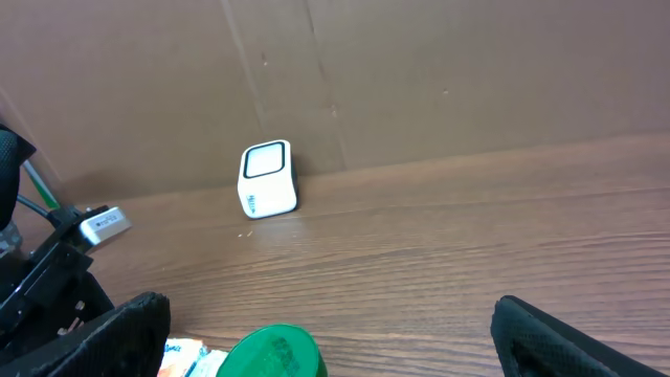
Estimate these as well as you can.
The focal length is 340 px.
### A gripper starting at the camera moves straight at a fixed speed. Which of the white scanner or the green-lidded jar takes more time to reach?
the white scanner

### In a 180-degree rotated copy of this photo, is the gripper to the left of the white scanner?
yes

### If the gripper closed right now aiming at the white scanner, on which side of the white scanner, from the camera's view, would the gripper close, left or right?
right

